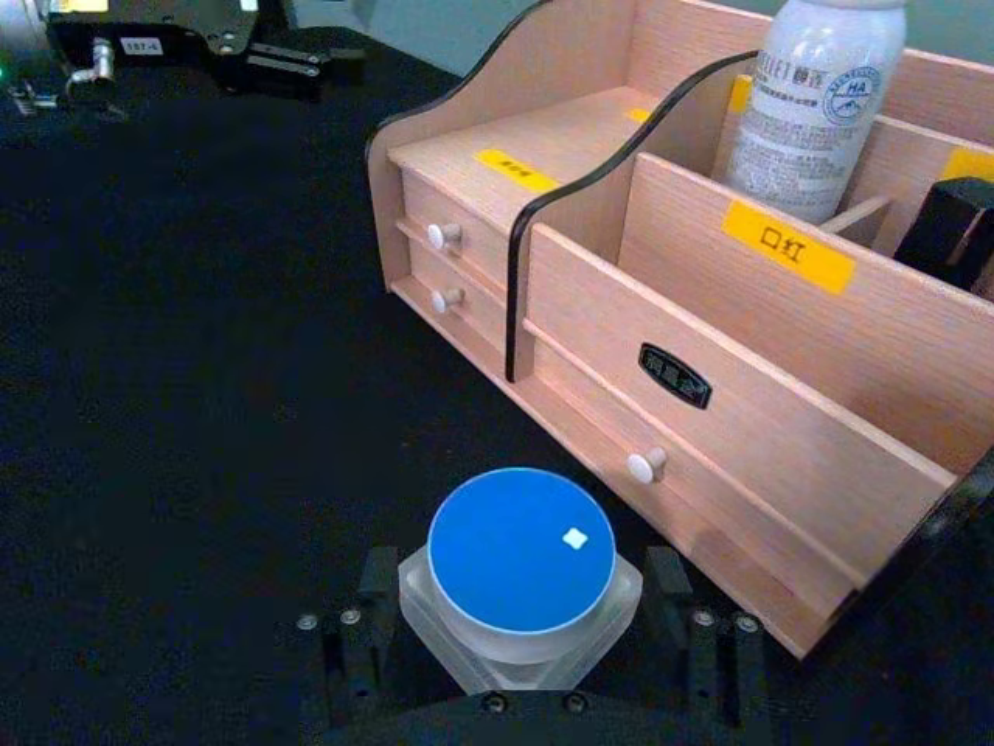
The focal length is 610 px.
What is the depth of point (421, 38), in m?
0.683
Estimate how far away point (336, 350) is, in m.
0.322
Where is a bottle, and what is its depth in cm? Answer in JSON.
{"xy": [827, 62], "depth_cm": 19.8}
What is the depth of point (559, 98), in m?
0.357
